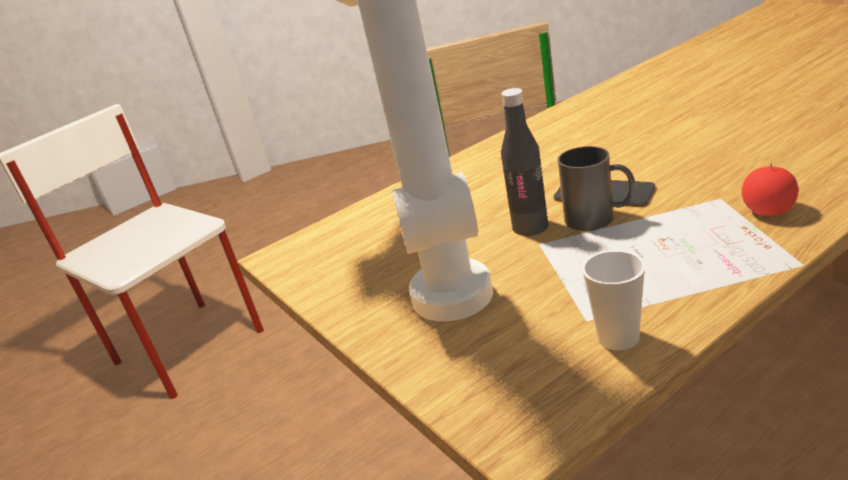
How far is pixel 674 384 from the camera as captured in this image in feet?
2.618

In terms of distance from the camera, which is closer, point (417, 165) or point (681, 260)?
point (417, 165)

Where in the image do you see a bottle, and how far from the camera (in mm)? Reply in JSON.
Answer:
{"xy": [522, 169], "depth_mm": 1054}

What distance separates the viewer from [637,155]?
1283 millimetres

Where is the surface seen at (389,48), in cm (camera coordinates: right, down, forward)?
(-4.1, -22.7, 82.3)

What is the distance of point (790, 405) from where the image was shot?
178.4 centimetres

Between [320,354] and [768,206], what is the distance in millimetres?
1663

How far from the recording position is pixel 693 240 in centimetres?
101.1

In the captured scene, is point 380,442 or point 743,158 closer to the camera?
point 743,158

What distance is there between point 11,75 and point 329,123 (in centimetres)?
164.0

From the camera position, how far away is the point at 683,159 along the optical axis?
1.234 m

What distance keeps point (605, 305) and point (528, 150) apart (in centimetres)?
32.2

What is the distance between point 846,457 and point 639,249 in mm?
1030

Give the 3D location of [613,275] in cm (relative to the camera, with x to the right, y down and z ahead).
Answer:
(23.3, 4.4, 85.2)

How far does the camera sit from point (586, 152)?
3.618ft

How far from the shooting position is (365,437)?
1.983m

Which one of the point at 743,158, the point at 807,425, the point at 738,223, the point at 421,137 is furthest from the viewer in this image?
the point at 807,425

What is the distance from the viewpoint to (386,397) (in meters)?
0.876
